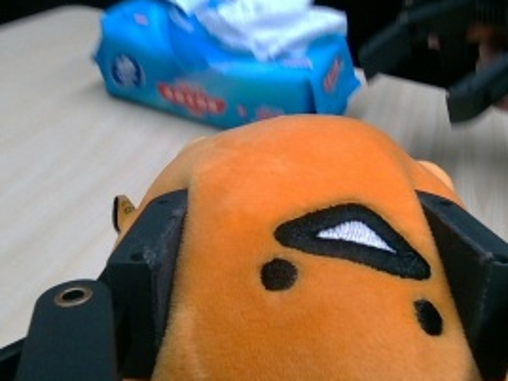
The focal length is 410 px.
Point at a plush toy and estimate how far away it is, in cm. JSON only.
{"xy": [313, 332], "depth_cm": 6.9}
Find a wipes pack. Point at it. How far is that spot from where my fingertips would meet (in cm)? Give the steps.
Where the fingertips would meet: at (296, 219), depth ≈ 11.4 cm
Wipes pack: at (220, 57), depth ≈ 30.8 cm
Ahead = object depth - fingertip depth = 30.8 - 11.4 = 19.4 cm
Right of the fingertips ≈ -4.0 cm
Down from the fingertips ≈ -10.8 cm
Total distance = √(ahead² + right² + down²) = √(19.4² + (-4.0)² + (-10.8)²) = 22.6 cm
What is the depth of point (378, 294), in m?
0.074
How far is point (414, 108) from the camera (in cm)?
40.1
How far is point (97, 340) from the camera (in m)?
0.056
